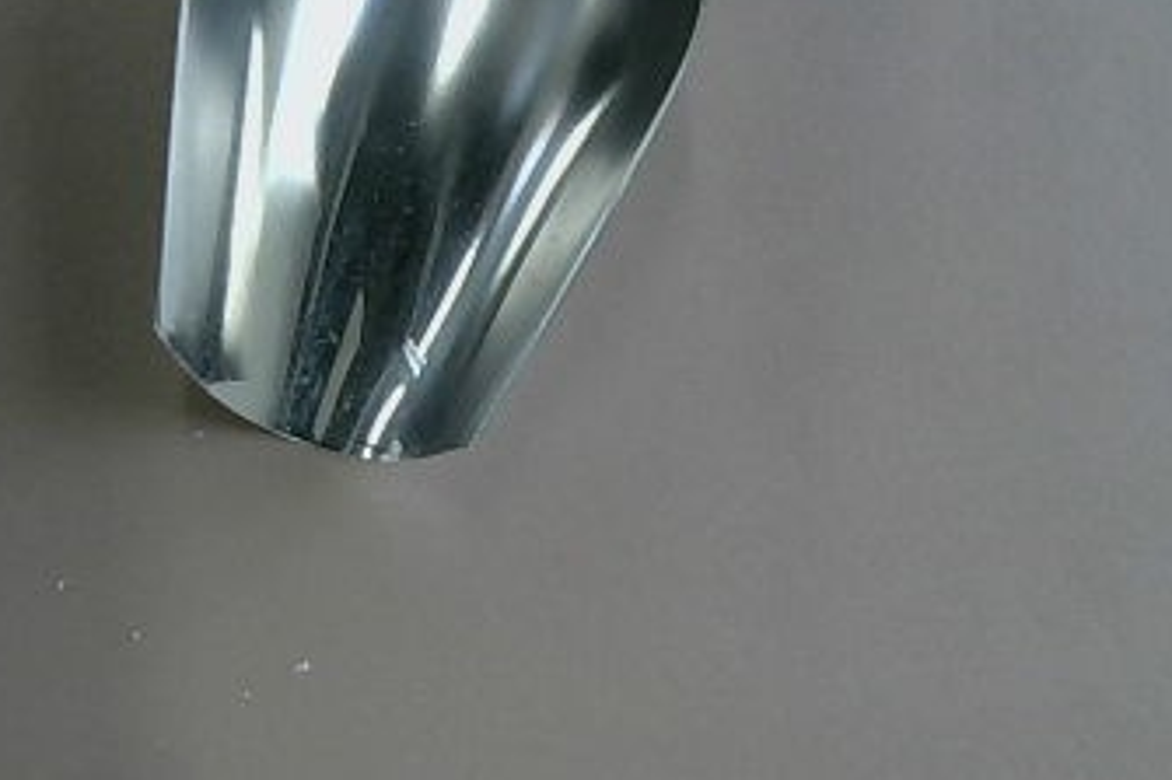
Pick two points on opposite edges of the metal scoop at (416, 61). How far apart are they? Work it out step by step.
Physical size ~ 9.5 cm
Endpoints: (175, 42), (677, 82)
Apparent size = sqrt((677 - 175)**2 + (82 - 42)**2) = 504 px
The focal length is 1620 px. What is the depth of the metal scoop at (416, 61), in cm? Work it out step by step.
Depth = focal length * physical size / apparent size = 1620 * 9.5 / 504 = 30.5 cm
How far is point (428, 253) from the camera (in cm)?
31.8
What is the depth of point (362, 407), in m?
0.323
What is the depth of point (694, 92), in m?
0.341
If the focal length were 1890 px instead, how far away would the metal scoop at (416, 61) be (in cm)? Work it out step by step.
Depth = focal length * physical size / apparent size = 1890 * 9.5 / 504 = 35.6 cm
